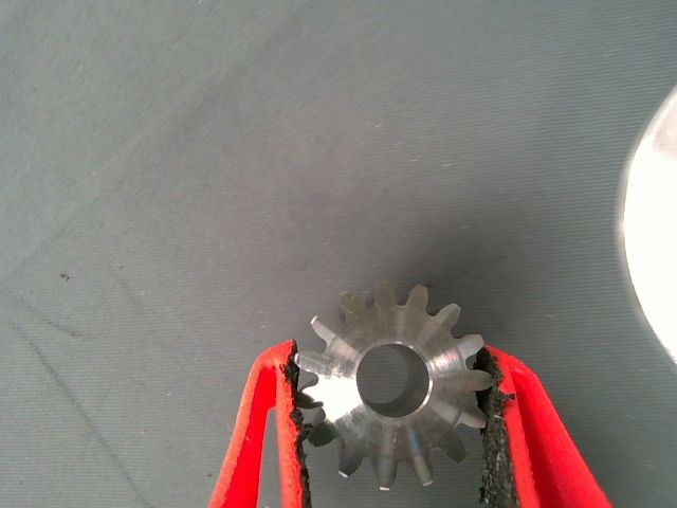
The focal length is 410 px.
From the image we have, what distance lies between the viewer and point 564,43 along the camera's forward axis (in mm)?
131

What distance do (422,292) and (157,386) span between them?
10.6 centimetres

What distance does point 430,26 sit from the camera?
13.6 centimetres

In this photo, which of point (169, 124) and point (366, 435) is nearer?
point (366, 435)

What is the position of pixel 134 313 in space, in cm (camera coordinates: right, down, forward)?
(-7.5, 2.0, 14.5)

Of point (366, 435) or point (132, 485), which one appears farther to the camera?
point (132, 485)

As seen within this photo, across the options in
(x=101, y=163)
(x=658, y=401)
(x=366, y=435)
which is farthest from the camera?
(x=101, y=163)

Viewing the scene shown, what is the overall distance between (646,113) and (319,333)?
124 mm

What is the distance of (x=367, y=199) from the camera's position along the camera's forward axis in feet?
0.450

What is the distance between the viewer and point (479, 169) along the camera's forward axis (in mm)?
133

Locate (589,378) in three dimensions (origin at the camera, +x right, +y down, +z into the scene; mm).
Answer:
(76, 38, 128)

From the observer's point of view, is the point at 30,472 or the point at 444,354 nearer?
the point at 444,354

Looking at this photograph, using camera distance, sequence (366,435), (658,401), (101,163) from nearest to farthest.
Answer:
1. (366,435)
2. (658,401)
3. (101,163)

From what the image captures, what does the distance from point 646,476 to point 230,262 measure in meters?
0.148

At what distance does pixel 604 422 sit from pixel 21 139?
0.736 feet

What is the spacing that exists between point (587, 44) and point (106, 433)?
0.210 m

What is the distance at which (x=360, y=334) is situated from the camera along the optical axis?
8.5 cm

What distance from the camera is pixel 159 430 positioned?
0.143 metres

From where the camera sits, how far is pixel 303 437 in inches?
2.93

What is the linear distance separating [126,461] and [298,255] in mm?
96

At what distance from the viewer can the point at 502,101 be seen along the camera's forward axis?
0.436ft

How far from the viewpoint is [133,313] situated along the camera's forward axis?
145 millimetres

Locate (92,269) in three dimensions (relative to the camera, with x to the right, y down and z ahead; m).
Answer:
(-0.092, 0.004, 0.148)
